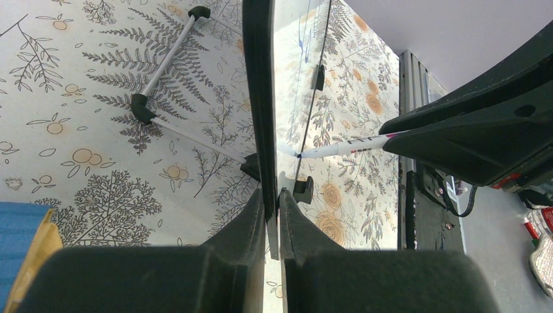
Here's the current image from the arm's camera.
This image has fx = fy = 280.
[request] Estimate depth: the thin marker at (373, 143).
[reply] It's roughly 8.2 inches from the lens.
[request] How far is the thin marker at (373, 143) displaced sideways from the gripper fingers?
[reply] It comes to 2.9 inches right.
